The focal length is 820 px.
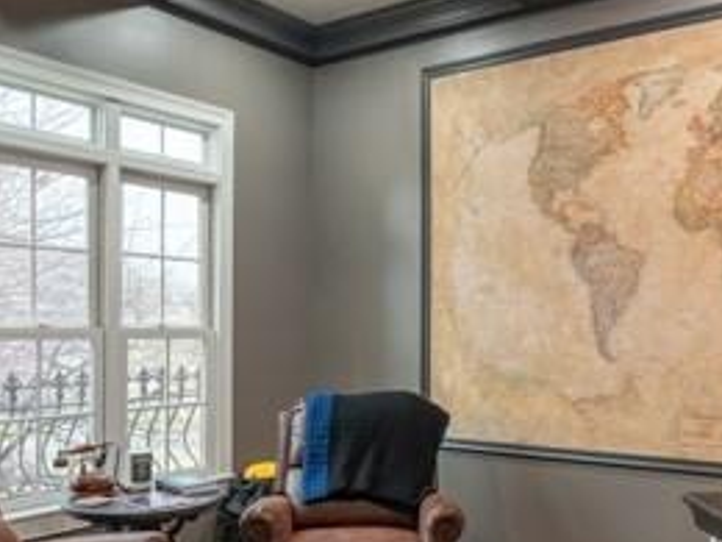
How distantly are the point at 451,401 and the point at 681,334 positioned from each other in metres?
1.25

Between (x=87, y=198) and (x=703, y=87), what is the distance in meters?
2.77

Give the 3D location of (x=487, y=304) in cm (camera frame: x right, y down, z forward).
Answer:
(64, 18, 410)

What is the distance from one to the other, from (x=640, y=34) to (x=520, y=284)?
4.06 feet

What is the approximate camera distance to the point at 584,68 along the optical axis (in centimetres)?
388

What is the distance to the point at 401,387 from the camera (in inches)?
174

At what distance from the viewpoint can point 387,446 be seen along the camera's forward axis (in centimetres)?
361

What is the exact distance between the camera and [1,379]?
11.5 feet

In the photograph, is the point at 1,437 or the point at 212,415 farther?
the point at 212,415

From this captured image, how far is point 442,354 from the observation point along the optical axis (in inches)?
167

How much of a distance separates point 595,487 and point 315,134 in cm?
257

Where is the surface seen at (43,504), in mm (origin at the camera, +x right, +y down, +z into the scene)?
(-1354, 1009, 3529)

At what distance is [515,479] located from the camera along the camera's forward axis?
3942 millimetres

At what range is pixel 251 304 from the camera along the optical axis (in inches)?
178

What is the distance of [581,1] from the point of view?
3.93m

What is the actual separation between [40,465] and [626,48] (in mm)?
3176

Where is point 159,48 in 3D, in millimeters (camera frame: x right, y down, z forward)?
(-944, -1034, 4175)

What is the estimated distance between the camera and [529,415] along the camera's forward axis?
154 inches

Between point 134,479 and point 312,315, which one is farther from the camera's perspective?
point 312,315

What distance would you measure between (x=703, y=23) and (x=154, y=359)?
2951 mm

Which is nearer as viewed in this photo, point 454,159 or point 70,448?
point 70,448
